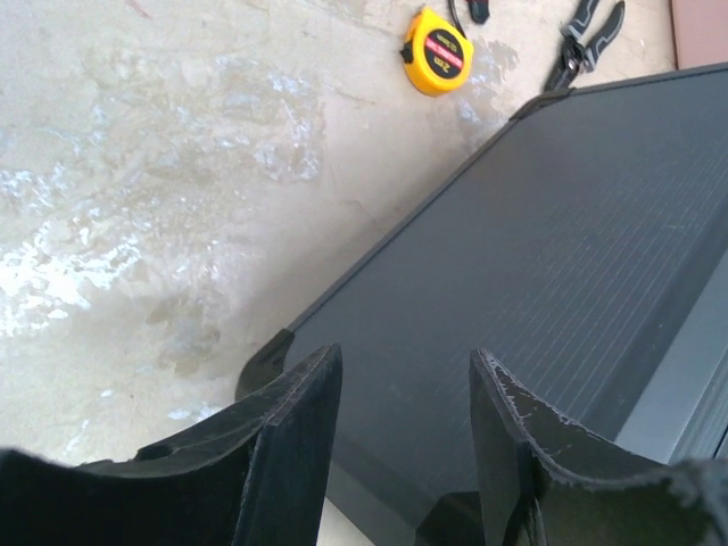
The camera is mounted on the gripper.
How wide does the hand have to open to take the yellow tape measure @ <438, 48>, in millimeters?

approximately 59 mm

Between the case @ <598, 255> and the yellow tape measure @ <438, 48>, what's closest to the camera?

the case

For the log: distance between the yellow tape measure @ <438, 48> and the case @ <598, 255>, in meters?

approximately 0.255 m

